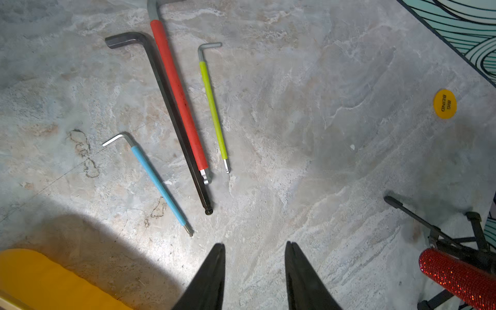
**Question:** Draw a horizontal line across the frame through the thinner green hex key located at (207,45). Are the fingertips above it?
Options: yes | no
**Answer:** no

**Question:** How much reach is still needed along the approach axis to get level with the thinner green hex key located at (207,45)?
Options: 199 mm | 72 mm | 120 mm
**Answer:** 199 mm

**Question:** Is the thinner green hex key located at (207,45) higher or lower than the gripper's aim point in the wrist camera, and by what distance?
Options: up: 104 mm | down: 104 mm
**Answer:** up: 104 mm

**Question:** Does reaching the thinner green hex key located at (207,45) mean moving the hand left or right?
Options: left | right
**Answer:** left

